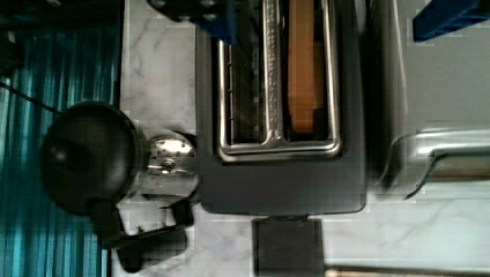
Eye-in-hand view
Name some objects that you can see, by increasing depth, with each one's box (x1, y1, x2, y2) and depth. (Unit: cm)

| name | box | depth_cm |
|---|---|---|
| gray metal tray | [371, 0, 490, 199] | 22.9 |
| black and silver kettle | [40, 102, 199, 272] | 29.4 |

